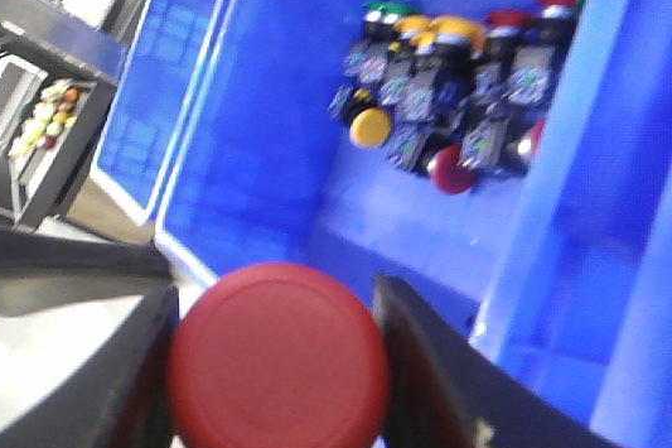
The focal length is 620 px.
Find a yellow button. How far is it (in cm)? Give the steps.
Location: (371, 129)
Edge pixels: (351, 127), (391, 127)
Apparent span = 391 - 351 = 40 px
Real span ≈ 3.5 cm
Distance = focal length × real span / apparent span = 620 × 3.5 / 40 = 54.2 cm
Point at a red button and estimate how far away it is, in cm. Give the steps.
Location: (278, 372)
Edge pixels: (169, 369), (387, 369)
Apparent span = 387 - 169 = 218 px
Real span ≈ 3.2 cm
Distance = focal length × real span / apparent span = 620 × 3.2 / 218 = 9.1 cm
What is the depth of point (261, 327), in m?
0.090
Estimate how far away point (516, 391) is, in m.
0.077
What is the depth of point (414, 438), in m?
0.091
